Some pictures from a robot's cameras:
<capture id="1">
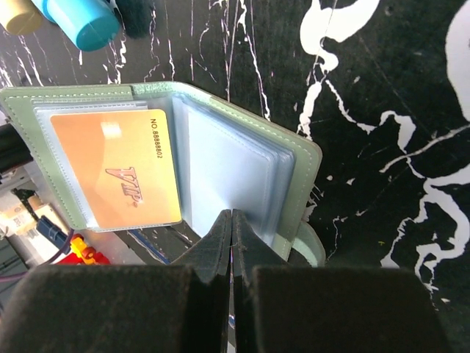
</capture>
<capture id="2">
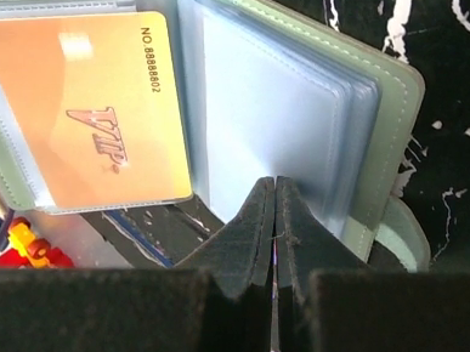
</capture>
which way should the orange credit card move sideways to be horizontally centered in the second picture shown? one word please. Right.
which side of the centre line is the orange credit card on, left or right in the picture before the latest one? Left.
